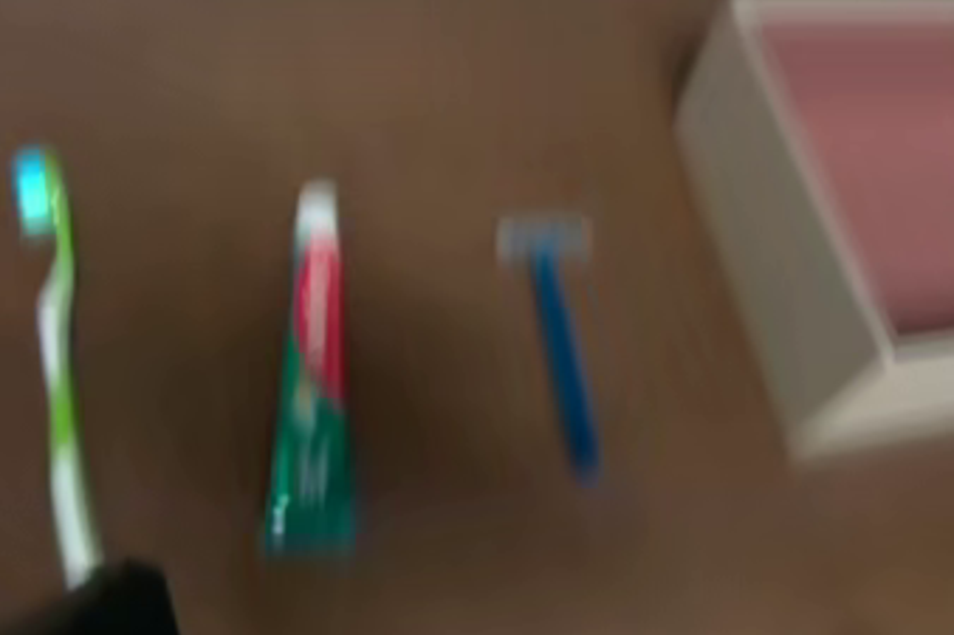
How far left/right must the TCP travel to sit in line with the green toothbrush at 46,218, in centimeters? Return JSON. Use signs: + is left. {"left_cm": 22.8}
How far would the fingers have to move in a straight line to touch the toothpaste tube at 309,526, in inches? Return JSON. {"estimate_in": 10.6}
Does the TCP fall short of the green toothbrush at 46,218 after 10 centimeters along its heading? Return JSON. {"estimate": true}
